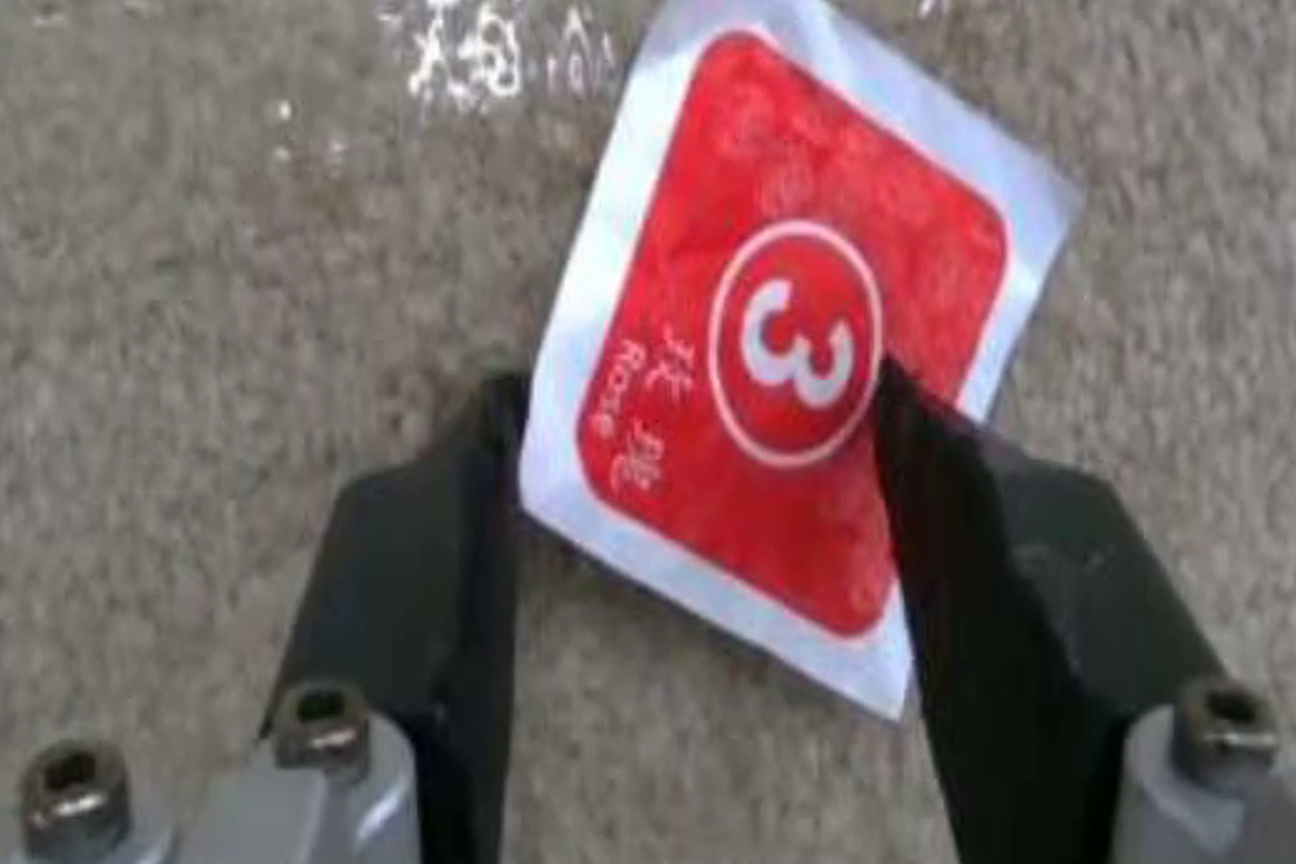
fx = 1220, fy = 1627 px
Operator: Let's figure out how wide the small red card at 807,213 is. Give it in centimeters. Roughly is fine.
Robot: 6 cm
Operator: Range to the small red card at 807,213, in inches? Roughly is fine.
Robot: 6 in
